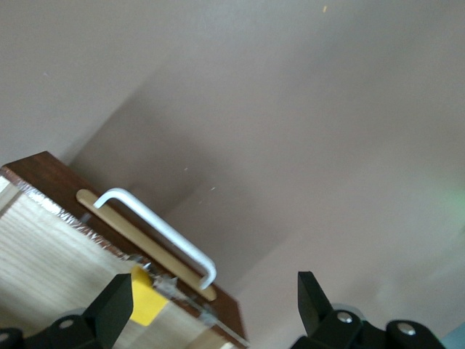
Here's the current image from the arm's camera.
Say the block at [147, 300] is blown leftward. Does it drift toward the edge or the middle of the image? The edge.
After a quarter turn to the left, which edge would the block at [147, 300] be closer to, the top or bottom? Bottom.
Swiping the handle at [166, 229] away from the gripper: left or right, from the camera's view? Left.
